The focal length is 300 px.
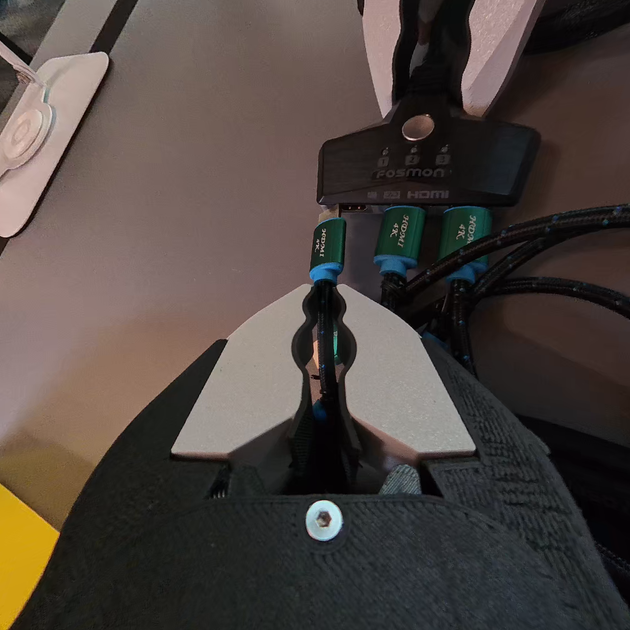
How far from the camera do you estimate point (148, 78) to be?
0.980 ft

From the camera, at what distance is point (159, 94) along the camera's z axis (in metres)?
0.284

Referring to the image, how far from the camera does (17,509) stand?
0.684 ft

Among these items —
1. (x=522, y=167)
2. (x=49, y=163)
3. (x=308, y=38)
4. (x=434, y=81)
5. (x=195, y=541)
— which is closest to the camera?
(x=195, y=541)

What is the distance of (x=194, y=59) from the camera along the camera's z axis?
0.276m

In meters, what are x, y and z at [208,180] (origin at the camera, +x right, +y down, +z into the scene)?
(-0.079, -0.101, 0.229)

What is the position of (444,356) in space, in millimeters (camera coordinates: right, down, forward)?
(38, 12, 87)

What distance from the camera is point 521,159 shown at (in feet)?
0.400

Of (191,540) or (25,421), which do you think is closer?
(191,540)

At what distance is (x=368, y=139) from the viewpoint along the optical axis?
0.489ft

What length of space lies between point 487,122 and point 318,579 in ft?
0.545

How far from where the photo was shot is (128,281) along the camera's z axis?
0.777 ft

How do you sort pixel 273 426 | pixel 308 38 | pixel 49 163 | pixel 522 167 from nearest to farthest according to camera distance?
pixel 273 426 → pixel 522 167 → pixel 308 38 → pixel 49 163

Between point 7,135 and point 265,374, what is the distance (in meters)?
0.500

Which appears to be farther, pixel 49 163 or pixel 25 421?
pixel 49 163

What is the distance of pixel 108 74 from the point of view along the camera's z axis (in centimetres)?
33.3

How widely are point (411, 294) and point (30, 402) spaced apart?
298 mm

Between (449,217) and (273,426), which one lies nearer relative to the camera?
(273,426)

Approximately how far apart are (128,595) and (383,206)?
0.485 ft

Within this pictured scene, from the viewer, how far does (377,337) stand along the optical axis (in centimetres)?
9.5

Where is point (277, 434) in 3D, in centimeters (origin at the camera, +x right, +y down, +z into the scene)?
(-0.8, 2.6, 6.8)

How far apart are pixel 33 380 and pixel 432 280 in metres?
0.308

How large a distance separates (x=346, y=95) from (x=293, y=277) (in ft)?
0.416
